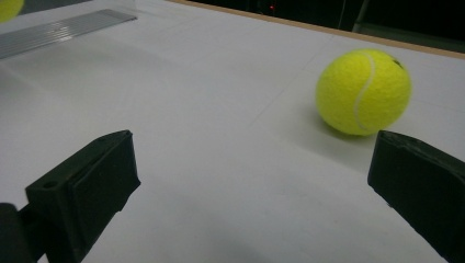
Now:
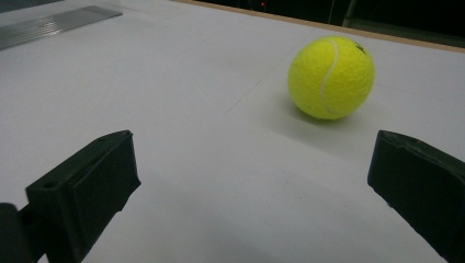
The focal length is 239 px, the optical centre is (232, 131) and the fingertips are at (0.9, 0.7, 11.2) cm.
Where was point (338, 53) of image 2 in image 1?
[374, 67]
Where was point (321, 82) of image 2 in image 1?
[355, 98]
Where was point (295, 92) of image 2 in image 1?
[325, 107]
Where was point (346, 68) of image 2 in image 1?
[383, 84]
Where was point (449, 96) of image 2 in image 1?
out of view
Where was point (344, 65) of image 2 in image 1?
[382, 80]
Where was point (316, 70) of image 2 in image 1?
[350, 85]
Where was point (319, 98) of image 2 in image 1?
[352, 114]
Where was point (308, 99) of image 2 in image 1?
[340, 114]
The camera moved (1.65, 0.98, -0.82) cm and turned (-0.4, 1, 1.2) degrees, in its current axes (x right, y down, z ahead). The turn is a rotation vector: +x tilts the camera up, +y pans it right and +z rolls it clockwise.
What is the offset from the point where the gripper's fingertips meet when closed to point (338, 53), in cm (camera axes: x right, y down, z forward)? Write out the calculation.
Same point in image 1: (374, 67)
Lens distortion: small
Without the rotation = (374, 67) rotated by (0.4, -1, -1.2) degrees = (367, 63)
Shift in x = 367 - 338 = 29 px
Pixels from centre = 367 - 232 = 135 px
Depth = (focal length · move right - pixels from centre · move ahead) / shift = (239 · 1.65 - 135 · (-0.82)) / 29 = (394.35 - (-110.7)) / 29 = 505.05 / 29 = 17.4 cm
Right of the camera = (x - centre x) · depth / focal length = (338 - 232) · 17.4 / 239 = 7.7 cm
Down from the camera = (y - centre y) · depth / focal length = (53 - 131) · 17.4 / 239 = -5.7 cm
From the fingertips = (right, down, depth) - fingertips = (7.7, -5.7, 17.4) - (0.9, 0.7, 11.2) = (6.8, -6.4, 6.2) cm
If I closed now, would that point be between the fingertips? no
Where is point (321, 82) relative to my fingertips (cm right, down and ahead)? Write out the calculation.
Same point in image 1: (355, 98)
Lens distortion: small
Without the rotation = (355, 98) rotated by (0.4, -1, -1.2) degrees = (349, 94)
Shift in x = 349 - 321 = 28 px
Pixels from centre = 349 - 232 = 117 px
Depth = (focal length · move right - pixels from centre · move ahead) / shift = (239 · 1.65 - 117 · (-0.82)) / 28 = (394.35 - (-95.94)) / 28 = 490.29 / 28 = 17.5 cm
Right of the camera = (x - centre x) · depth / focal length = (321 - 232) · 17.5 / 239 = 6.5 cm
Down from the camera = (y - centre y) · depth / focal length = (82 - 131) · 17.5 / 239 = -3.6 cm
From the fingertips = (right, down, depth) - fingertips = (6.5, -3.6, 17.5) - (0.9, 0.7, 11.2) = (5.6, -4.3, 6.3) cm
If I closed now, would that point be between the fingertips? no
